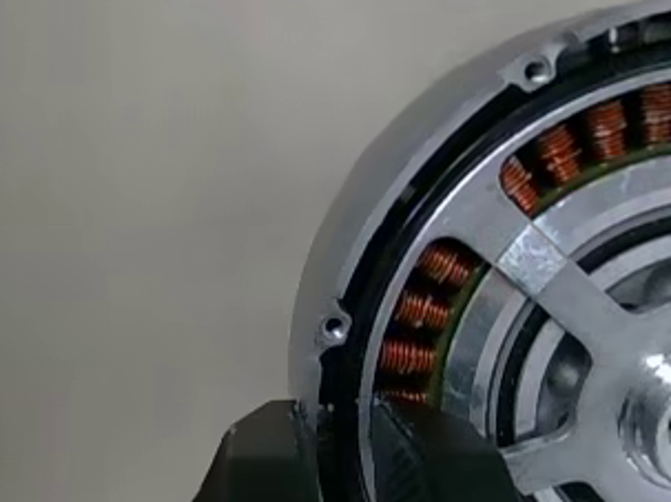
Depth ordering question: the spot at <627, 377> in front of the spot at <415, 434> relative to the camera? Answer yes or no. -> no
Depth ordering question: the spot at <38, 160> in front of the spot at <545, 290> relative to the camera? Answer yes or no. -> no
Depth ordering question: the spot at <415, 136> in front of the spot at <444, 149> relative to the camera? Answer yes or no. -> no
